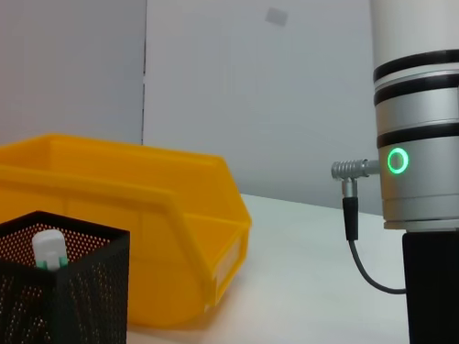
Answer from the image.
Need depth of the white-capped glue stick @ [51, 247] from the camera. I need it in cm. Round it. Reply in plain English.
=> Measured from the camera, the white-capped glue stick @ [51, 247] is 28cm away.
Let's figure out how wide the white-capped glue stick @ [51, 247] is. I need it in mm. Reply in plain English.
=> The white-capped glue stick @ [51, 247] is approximately 15mm in width.
